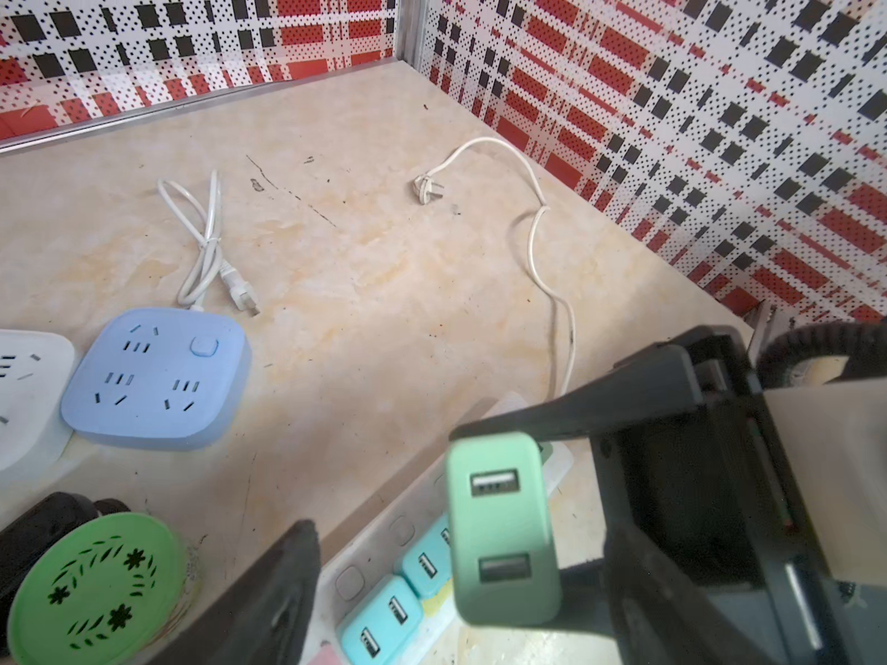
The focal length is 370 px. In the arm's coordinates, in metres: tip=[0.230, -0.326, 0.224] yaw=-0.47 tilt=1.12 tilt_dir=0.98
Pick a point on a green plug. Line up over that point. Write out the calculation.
Green plug: at (503, 530)
Going straight down, the gripper lands at: (458, 544)
Offset right in the picture ≈ 0.009 m
Offset up in the picture ≈ 0.002 m
Picture right, in the arm's axes = (cos(yaw), sin(yaw)) = (cos(-0.47), sin(-0.47)) = (0.892, -0.453)
Picture up, in the arm's axes = (-sin(yaw), cos(yaw)) = (0.453, 0.892)
Move = offset right × picture right + offset up × picture up = 0.009 × (0.892, -0.453) + 0.002 × (0.453, 0.892) = (0.009, -0.002) m
Target = tip + move = (0.230, -0.326) + (0.009, -0.002) = (0.239, -0.328) m
Distance to move = √(0.009² + (-0.002)²) = 0.009 m
Lined up before moving (within 0.02 m)? 0.009 < 0.02, so yes
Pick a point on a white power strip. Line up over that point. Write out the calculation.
White power strip: at (358, 569)
Going straight down, the gripper lands at: (458, 544)
Offset right in the picture ≈ -0.024 m
Offset up in the picture ≈ 0.014 m (measured in the arm's xy plane; from this camera angle, the point appears below the landing spot)
Picture right, in the arm's axes = (cos(yaw), sin(yaw)) = (cos(-0.47), sin(-0.47)) = (0.892, -0.453)
Picture up, in the arm's axes = (-sin(yaw), cos(yaw)) = (0.453, 0.892)
Move = offset right × picture right + offset up × picture up = -0.024 × (0.892, -0.453) + 0.014 × (0.453, 0.892) = (-0.015, 0.023) m
Target = tip + move = (0.230, -0.326) + (-0.015, 0.023) = (0.215, -0.303) m
Distance to move = √((-0.015)² + 0.023²) = 0.027 m
Lined up before moving (within 0.02 m)? 0.027 ≥ 0.02, so no
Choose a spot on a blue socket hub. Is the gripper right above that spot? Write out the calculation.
Blue socket hub: at (157, 380)
Going straight down, the gripper lands at: (458, 544)
Offset right in the picture ≈ -0.180 m
Offset up in the picture ≈ 0.121 m
Picture right, in the arm's axes = (cos(yaw), sin(yaw)) = (cos(-0.47), sin(-0.47)) = (0.892, -0.453)
Picture up, in the arm's axes = (-sin(yaw), cos(yaw)) = (0.453, 0.892)
Move = offset right × picture right + offset up × picture up = -0.180 × (0.892, -0.453) + 0.121 × (0.453, 0.892) = (-0.106, 0.189) m
Target = tip + move = (0.230, -0.326) + (-0.106, 0.189) = (0.124, -0.137) m
Distance to move = √((-0.106)² + 0.189²) = 0.217 m
Lined up (within 0.02 m)? 0.217 ≥ 0.02, so no
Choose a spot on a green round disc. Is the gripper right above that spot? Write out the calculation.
Green round disc: at (101, 586)
Going straight down, the gripper lands at: (458, 544)
Offset right in the picture ≈ -0.152 m
Offset up in the picture ≈ 0.004 m
Picture right, in the arm's axes = (cos(yaw), sin(yaw)) = (cos(-0.47), sin(-0.47)) = (0.892, -0.453)
Picture up, in the arm's axes = (-sin(yaw), cos(yaw)) = (0.453, 0.892)
Move = offset right × picture right + offset up × picture up = -0.152 × (0.892, -0.453) + 0.004 × (0.453, 0.892) = (-0.134, 0.072) m
Target = tip + move = (0.230, -0.326) + (-0.134, 0.072) = (0.096, -0.254) m
Distance to move = √((-0.134)² + 0.072²) = 0.152 m
Lined up (within 0.02 m)? 0.152 ≥ 0.02, so no
